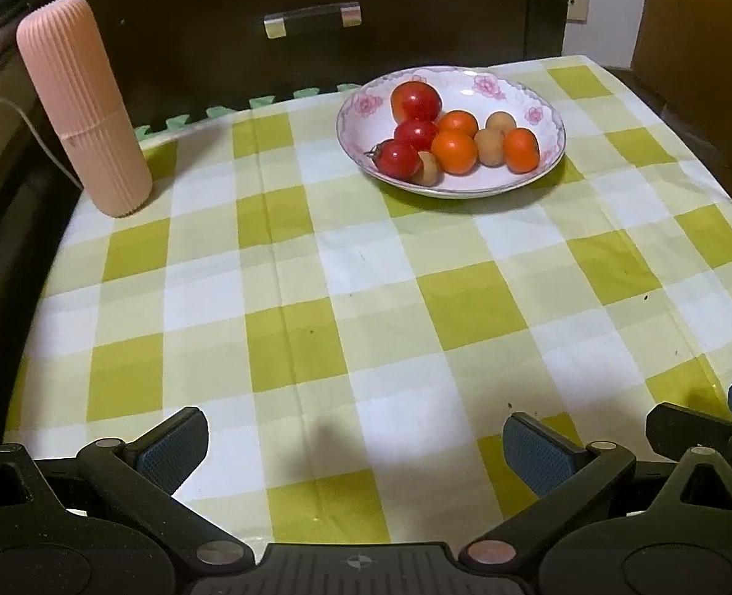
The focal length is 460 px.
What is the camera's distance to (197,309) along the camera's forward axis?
0.290 meters

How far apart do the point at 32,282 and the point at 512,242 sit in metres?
0.380

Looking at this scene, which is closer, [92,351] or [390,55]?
[92,351]

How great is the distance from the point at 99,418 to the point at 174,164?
0.808ft

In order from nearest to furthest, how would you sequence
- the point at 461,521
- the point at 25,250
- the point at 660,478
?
1. the point at 660,478
2. the point at 461,521
3. the point at 25,250

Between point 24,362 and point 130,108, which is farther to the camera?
point 130,108

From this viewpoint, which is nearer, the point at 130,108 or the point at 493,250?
the point at 493,250

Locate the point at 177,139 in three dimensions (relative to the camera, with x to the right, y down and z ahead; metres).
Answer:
(-0.187, -0.159, 0.413)

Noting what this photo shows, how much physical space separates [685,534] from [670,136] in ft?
1.471

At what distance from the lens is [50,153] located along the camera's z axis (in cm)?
34.8

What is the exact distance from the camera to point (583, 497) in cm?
7.1

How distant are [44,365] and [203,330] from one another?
12.7 centimetres

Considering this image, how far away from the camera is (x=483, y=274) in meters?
0.295

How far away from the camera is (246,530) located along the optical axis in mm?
204

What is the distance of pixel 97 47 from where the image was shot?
9.81 inches

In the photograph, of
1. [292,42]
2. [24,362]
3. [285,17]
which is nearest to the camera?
[24,362]

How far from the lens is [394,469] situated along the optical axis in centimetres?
22.3

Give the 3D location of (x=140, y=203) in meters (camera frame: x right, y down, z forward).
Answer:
(-0.190, -0.081, 0.353)

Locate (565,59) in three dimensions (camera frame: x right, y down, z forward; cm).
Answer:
(22.8, -27.3, 44.1)

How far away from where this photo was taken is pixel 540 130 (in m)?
0.349

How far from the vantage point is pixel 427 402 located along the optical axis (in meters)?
0.244

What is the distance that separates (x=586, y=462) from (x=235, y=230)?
0.295m

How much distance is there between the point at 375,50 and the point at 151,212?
270mm
